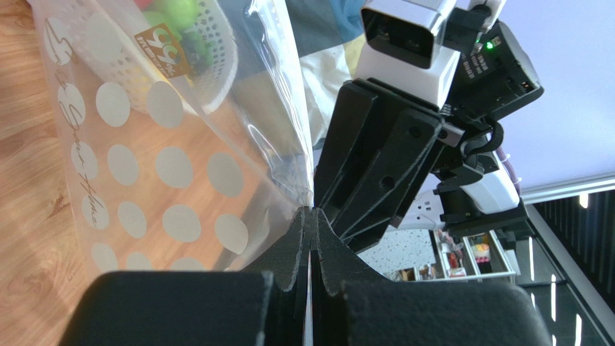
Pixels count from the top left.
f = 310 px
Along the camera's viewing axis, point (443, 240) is 442 cm out.
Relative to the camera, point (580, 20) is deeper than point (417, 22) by 47 cm.
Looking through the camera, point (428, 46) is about 16 cm away.
